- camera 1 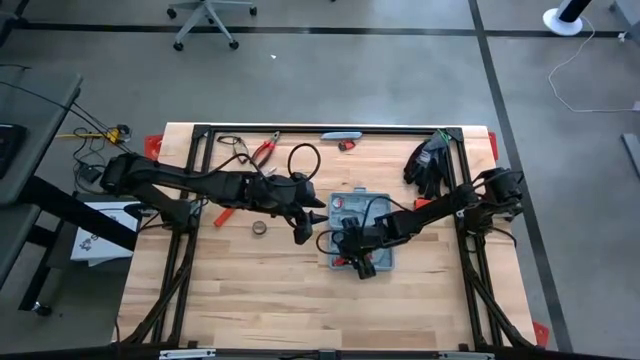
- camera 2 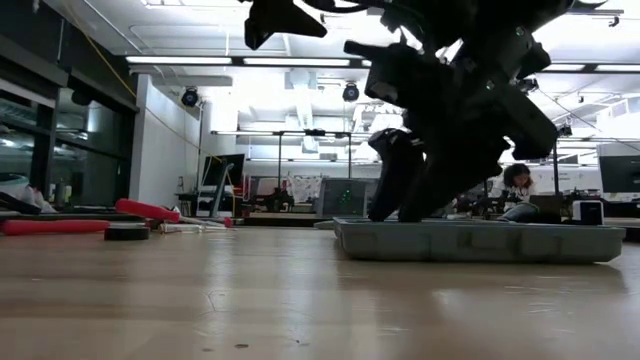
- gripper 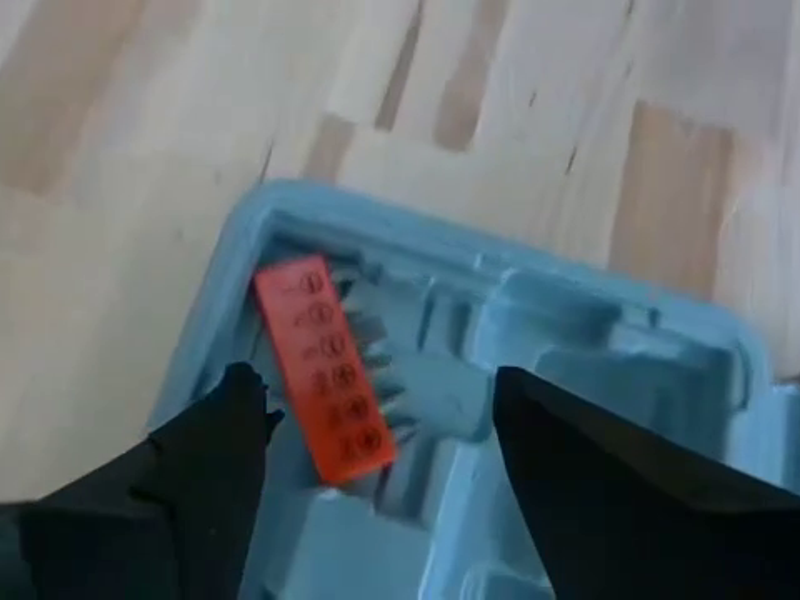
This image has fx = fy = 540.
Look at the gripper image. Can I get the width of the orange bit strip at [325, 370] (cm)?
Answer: ~1.9 centimetres
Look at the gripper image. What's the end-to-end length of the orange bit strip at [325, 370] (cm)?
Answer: ~5.2 centimetres
